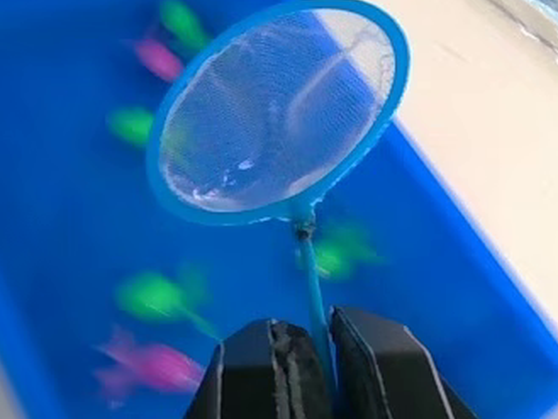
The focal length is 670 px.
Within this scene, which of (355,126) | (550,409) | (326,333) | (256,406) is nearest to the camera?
(256,406)

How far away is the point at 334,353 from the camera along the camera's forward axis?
0.08 m

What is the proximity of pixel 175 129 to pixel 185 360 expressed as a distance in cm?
10.0

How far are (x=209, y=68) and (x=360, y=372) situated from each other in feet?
0.43

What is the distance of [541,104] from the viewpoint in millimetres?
463

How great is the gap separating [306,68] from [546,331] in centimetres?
14.4

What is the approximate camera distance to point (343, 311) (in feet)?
0.28

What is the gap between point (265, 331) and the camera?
80mm

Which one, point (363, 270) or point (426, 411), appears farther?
point (363, 270)

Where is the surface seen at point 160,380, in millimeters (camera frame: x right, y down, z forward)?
(-44, 63, 239)

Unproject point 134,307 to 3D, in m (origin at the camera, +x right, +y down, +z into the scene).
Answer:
(-0.055, 0.038, 0.251)

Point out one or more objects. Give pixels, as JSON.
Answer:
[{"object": "net", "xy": [279, 112]}]

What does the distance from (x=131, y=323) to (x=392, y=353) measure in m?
0.19

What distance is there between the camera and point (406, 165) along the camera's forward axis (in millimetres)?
286

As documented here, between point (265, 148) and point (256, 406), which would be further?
point (265, 148)

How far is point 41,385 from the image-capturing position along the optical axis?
7.32 inches

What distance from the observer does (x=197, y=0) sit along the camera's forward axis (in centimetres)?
34.8

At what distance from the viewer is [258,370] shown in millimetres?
70
